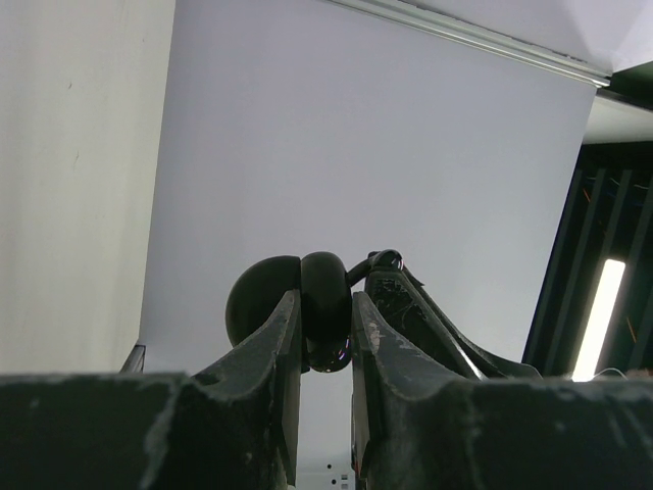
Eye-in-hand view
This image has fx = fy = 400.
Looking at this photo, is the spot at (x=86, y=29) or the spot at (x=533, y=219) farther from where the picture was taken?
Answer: the spot at (x=533, y=219)
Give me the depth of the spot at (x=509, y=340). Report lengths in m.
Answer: roughly 0.993 m
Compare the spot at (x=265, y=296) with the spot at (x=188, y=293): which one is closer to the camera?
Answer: the spot at (x=265, y=296)
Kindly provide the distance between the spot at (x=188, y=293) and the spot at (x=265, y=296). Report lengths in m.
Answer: roughly 0.682 m
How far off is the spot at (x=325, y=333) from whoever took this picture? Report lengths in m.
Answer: roughly 0.144 m
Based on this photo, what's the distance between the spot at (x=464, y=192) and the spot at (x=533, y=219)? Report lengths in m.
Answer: roughly 0.201 m
